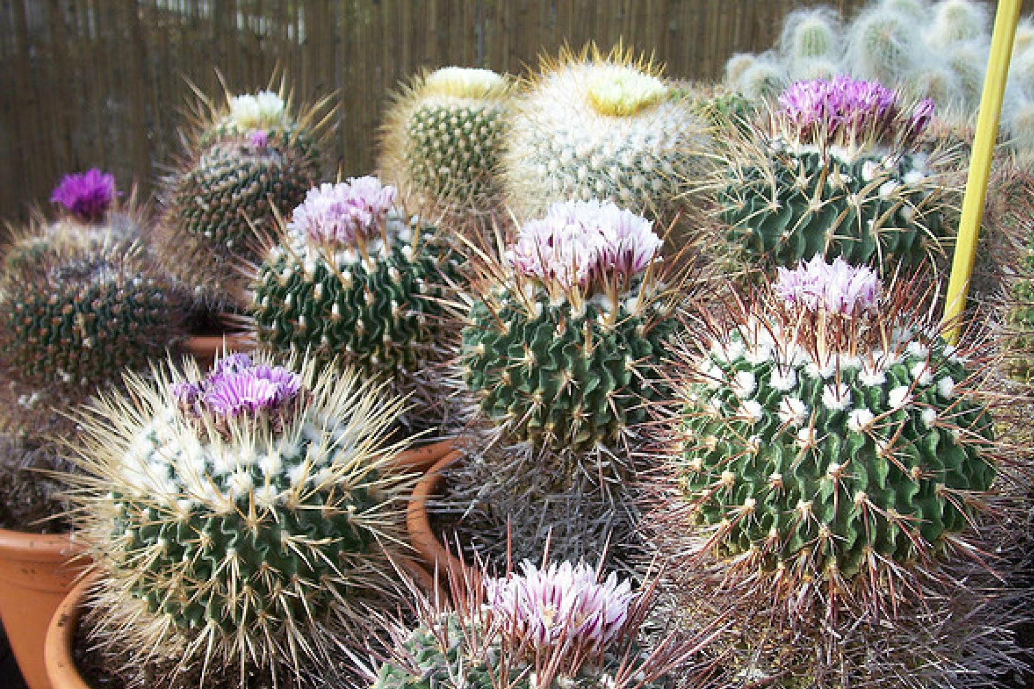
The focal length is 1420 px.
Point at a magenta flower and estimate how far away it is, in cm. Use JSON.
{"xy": [848, 113], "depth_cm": 50.9}
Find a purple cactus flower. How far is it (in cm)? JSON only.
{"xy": [560, 605], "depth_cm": 37.6}
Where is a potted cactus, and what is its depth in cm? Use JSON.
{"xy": [561, 377], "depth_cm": 49.9}
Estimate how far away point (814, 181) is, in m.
0.507
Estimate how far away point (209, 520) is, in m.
0.453
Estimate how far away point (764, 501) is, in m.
0.408
